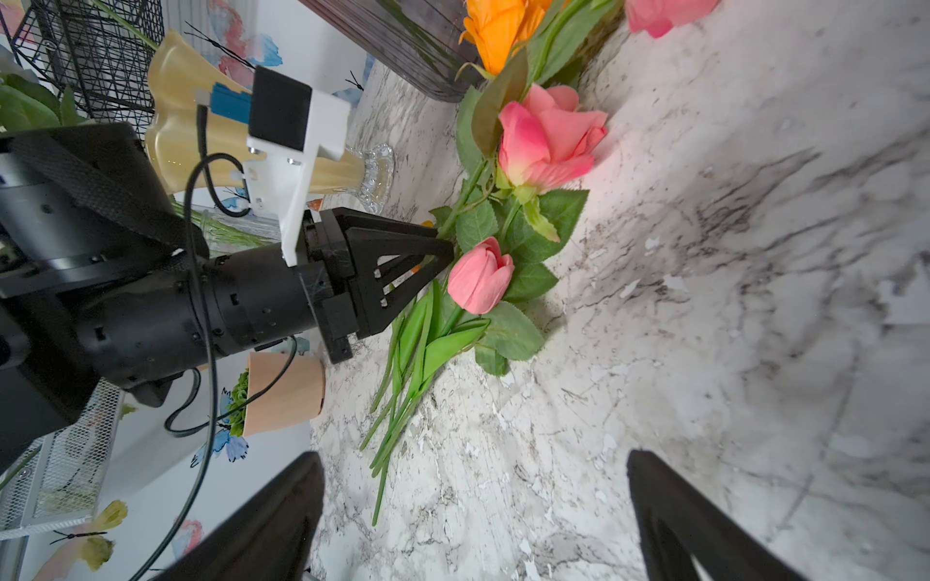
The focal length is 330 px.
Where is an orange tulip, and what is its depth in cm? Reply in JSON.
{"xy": [502, 22], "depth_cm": 19.5}
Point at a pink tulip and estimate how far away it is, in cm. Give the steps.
Position in the image: (479, 277)
Edge pixels: (456, 303), (504, 255)
Apparent size = √((504 - 456)² + (303 - 255)²) = 68 px
Physical size ≈ 4.0 cm
Distance = focal length × physical size / apparent size = 330 × 4.0 / 68 = 19.4 cm
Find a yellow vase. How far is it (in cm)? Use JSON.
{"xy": [182, 75], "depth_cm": 29.1}
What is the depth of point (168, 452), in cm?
61.3
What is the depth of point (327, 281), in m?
0.180
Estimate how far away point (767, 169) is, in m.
0.123
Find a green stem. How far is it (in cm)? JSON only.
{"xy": [470, 184], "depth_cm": 21.3}
